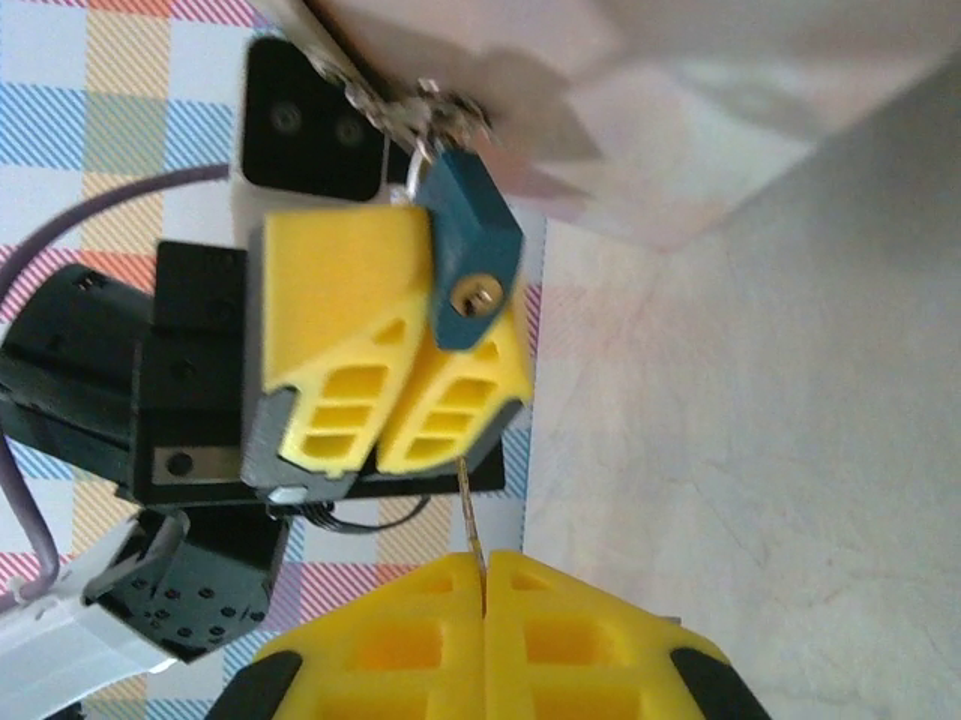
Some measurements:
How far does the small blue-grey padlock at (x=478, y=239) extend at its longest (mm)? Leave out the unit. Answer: 30
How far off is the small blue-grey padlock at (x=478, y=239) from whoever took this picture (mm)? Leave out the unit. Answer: 84
